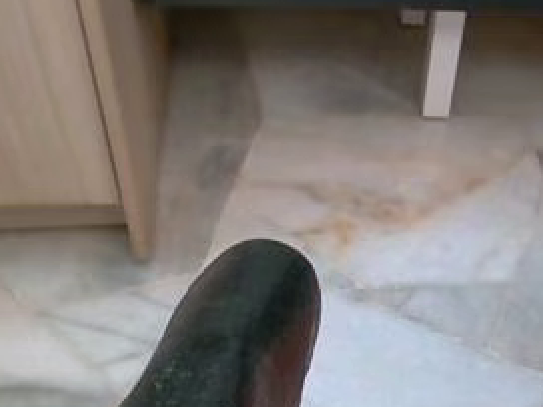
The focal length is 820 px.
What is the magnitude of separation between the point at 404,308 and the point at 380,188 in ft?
0.637

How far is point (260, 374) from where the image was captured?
76 millimetres

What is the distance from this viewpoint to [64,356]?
32.75 inches

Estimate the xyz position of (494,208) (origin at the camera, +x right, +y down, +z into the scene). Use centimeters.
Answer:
(27.9, 0.6, 98.4)

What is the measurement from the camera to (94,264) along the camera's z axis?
36.07 inches

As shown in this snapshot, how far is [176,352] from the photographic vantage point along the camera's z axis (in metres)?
0.077

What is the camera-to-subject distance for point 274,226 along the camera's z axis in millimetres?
961

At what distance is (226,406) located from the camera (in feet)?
0.224

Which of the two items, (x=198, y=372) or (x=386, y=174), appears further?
(x=386, y=174)

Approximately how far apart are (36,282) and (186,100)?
1.141ft

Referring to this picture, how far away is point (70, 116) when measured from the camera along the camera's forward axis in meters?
0.781

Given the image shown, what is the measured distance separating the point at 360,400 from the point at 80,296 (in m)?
0.317

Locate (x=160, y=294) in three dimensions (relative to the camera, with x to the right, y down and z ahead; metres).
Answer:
(-0.116, 0.099, 0.884)

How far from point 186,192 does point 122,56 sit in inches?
8.97

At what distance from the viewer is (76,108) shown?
0.774 m

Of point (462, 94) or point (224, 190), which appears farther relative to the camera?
point (462, 94)

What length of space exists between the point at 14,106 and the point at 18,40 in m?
0.070

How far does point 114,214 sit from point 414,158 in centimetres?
39.5

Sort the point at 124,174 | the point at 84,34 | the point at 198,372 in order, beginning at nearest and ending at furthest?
1. the point at 198,372
2. the point at 84,34
3. the point at 124,174

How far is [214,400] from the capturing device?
68 mm

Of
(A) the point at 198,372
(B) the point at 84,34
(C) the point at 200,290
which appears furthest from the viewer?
(B) the point at 84,34

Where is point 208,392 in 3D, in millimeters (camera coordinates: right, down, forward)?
(-5, 16, 70)

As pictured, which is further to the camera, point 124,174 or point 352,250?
point 352,250
